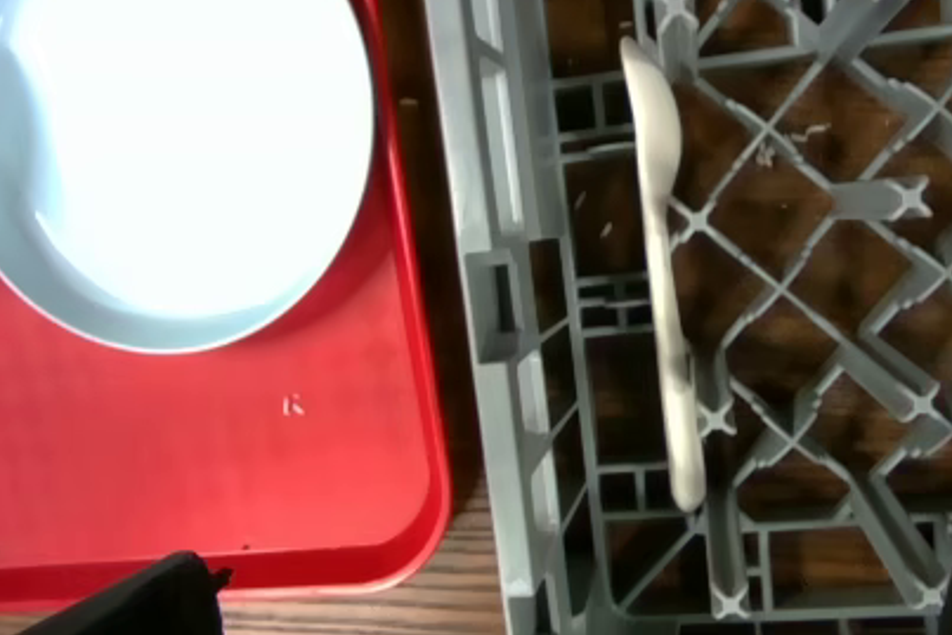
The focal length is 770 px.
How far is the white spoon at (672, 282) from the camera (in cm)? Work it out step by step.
Physical span ≈ 14.5 cm
Endpoints: (645, 50), (699, 505)
Span in the image = √((699 − 645)² + (505 − 50)²) = 458 px
Depth = focal length × physical span ÷ span in the image = 770 × 14.5 ÷ 458 = 24.4 cm
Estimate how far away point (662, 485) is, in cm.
28.6
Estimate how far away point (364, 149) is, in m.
0.278
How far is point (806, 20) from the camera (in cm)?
25.0
